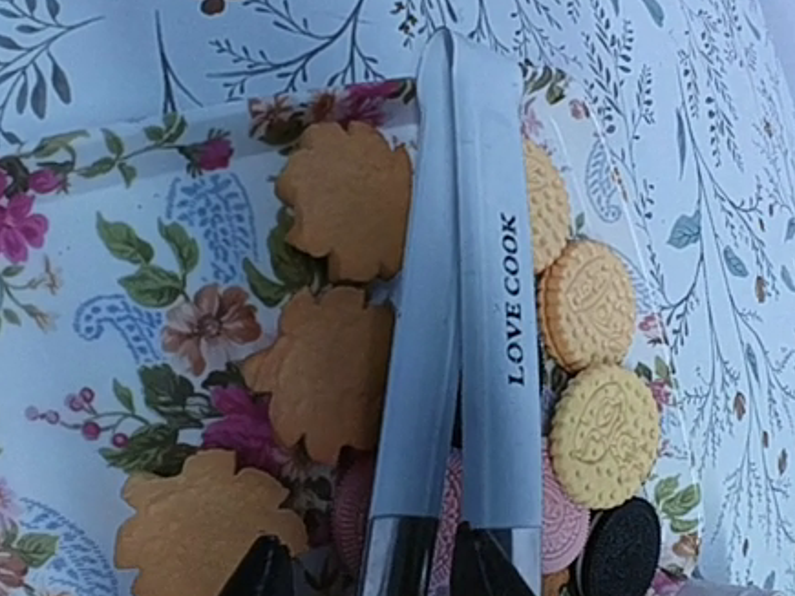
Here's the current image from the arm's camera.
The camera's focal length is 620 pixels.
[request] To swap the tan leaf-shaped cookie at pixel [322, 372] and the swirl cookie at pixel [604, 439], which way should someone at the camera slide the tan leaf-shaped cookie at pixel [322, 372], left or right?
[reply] right
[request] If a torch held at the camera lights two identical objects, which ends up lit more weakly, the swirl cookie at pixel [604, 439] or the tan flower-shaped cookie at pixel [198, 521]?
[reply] the swirl cookie
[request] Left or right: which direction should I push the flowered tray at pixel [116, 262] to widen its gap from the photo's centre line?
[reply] left
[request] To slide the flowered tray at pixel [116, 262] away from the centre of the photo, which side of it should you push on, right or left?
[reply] right
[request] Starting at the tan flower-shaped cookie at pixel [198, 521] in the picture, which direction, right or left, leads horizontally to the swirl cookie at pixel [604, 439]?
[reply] right
